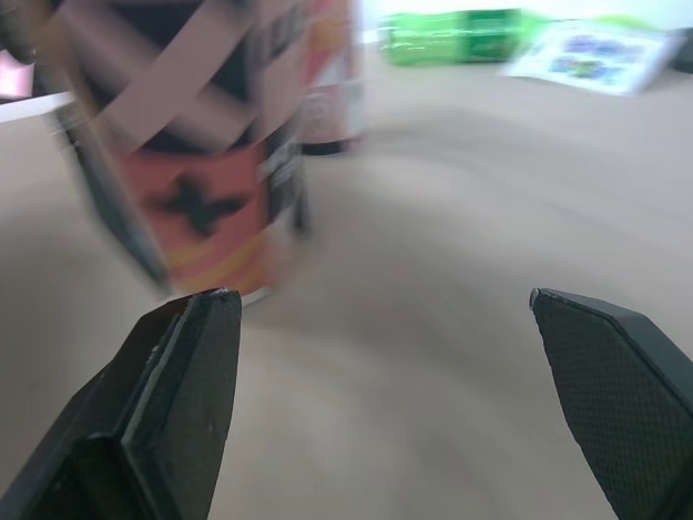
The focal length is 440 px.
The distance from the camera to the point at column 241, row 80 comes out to 12.9 centimetres.
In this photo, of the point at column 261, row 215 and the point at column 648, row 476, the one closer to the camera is the point at column 648, row 476.
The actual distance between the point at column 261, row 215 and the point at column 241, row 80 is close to 5.4 centimetres.
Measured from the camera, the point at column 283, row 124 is 15.1 centimetres away.
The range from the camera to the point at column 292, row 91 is 14.9 centimetres.
